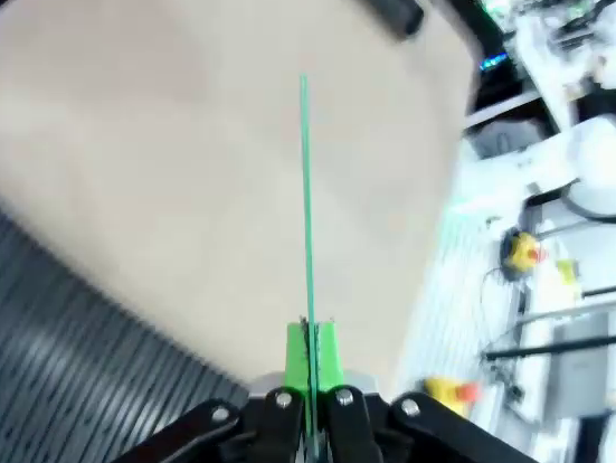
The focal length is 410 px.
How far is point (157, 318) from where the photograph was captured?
31.0cm

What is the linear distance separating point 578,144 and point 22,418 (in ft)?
3.154

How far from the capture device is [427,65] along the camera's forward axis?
2.225 ft

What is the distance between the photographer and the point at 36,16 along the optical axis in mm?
283

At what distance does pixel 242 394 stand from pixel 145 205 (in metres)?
0.179

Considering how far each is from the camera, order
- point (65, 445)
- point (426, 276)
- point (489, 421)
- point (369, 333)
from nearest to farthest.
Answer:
point (65, 445)
point (369, 333)
point (426, 276)
point (489, 421)

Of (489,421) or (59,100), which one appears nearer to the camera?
(59,100)

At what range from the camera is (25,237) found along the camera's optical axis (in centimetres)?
24.1

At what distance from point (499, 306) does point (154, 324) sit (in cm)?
88.0

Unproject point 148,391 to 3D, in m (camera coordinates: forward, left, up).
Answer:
(0.273, 0.121, -0.120)

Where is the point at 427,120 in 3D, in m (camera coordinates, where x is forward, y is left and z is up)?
(0.633, -0.197, 0.184)

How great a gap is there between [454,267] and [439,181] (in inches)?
12.13

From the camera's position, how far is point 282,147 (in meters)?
0.433

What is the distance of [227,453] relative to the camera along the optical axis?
0.095 meters

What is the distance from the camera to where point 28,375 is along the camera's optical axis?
0.220m

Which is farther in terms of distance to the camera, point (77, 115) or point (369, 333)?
point (369, 333)

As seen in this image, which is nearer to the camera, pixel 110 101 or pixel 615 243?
pixel 110 101

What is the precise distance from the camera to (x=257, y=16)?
450mm

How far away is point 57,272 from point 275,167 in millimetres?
243

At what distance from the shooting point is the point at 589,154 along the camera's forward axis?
0.677 meters

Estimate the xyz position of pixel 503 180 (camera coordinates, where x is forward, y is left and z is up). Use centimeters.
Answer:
(83.9, -44.1, 11.6)

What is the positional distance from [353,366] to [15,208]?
1.200ft

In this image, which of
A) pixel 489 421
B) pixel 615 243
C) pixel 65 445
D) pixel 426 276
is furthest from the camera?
pixel 615 243
